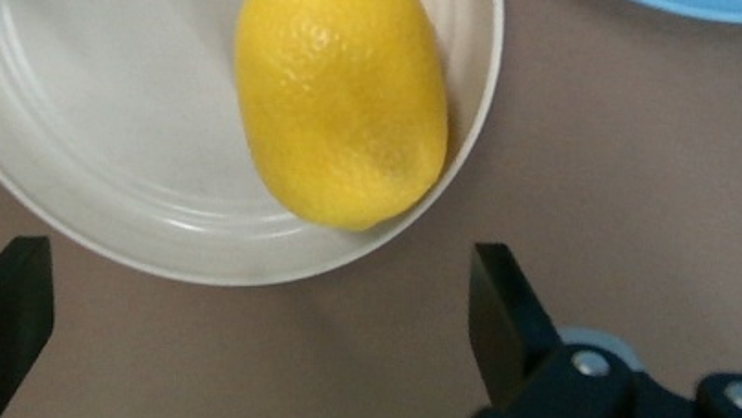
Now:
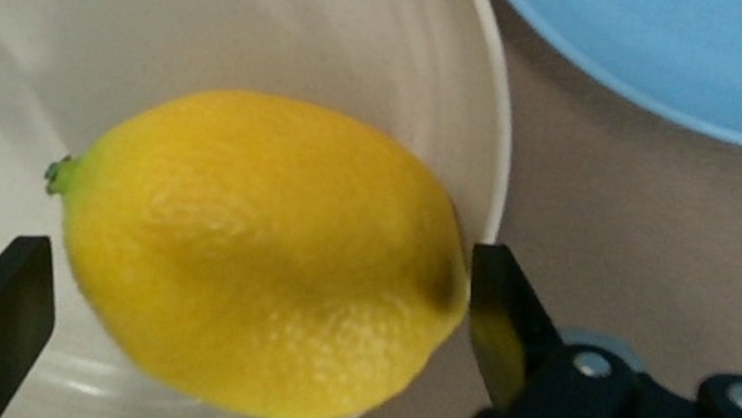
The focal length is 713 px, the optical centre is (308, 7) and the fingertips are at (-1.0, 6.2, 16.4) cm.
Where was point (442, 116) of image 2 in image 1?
[455, 6]
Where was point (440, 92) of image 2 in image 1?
out of view
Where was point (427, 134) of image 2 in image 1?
[445, 22]
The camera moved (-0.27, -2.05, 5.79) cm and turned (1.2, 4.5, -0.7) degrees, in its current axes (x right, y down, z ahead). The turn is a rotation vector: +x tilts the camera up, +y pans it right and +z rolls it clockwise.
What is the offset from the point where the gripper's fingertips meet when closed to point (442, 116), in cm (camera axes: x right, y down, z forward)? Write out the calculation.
In image 1: (455, 6)
Lens distortion: small
Without the rotation = (455, 6) rotated by (-1.2, -4.5, 0.7) degrees = (397, 22)
Parallax in y = 22 − 116 = -94 px
Pixels from centre = 22 − 7 = 15 px
Depth = (focal length × move down − pixels from centre × move ahead) / parallax = (713 × (-2.05) − 15 × 5.79) / (-94) = (-1461.65 − 86.85) / (-94) = -1548.5 / (-94) = 16.5 cm
Right of the camera = (x − centre x) × depth / focal length = (442 − 308) × 16.5 / 713 = 3.1 cm
Down from the camera = (y − centre y) × depth / focal length = (116 − 7) × 16.5 / 713 = 2.5 cm
Offset = (right, down, depth) − fingertips = (3.1, 2.5, 16.5) − (-1.0, 6.2, 16.4) = (4.1, -3.7, 0.1) cm
Between the fingers? no
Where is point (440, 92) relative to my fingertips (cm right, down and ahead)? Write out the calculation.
In image 1: out of view, so can't triangulate
Depth ≈ 16.2 cm
Right of the camera = (x − centre x) × depth / focal length = (440 − 308) × 16.2 / 713 = 3.0 cm
Down from the camera = (y − centre y) × depth / focal length = (92 − 7) × 16.2 / 713 = 1.9 cm
Offset = (right, down, depth) − fingertips = (3.0, 1.9, 16.2) − (-1.0, 6.2, 16.4) = (4.0, -4.3, -0.2) cm
Between the fingers? no
